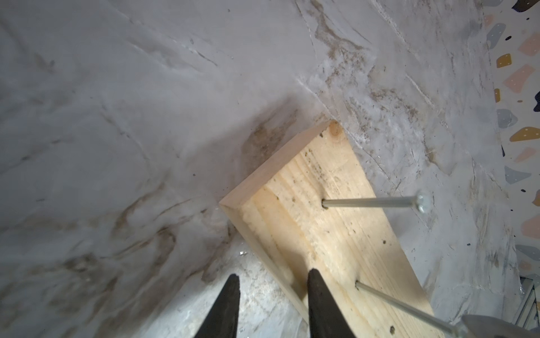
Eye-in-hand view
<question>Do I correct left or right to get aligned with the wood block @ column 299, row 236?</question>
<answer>right</answer>
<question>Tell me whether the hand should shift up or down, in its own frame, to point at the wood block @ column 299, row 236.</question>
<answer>up</answer>
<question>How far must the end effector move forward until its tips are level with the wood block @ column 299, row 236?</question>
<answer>approx. 0.9 cm</answer>
